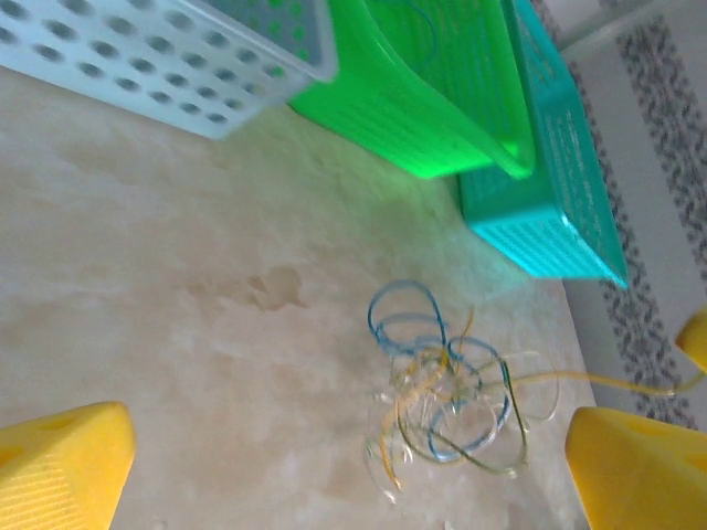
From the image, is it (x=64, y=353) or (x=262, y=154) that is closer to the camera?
(x=64, y=353)

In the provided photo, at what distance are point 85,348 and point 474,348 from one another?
1.084 ft

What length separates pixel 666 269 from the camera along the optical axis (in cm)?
66.7

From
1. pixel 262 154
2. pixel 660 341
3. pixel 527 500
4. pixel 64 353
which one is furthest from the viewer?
pixel 660 341

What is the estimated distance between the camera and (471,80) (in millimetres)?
427

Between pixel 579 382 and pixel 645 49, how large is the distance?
556 millimetres

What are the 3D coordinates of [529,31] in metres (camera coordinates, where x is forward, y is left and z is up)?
(0.577, -0.246, 0.318)

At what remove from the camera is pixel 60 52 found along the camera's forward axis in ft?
0.547

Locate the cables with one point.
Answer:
(449,403)

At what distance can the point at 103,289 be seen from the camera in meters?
0.181

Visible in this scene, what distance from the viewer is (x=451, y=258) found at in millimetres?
424

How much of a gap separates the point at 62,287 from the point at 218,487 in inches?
4.27

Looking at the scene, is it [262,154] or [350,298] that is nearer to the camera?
[262,154]

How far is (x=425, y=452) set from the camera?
1.022 ft

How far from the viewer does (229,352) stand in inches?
8.54

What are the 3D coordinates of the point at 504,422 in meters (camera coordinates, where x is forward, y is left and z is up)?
(0.413, -0.151, -0.147)

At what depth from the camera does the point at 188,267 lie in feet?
0.698

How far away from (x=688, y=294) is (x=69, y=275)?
31.00 inches
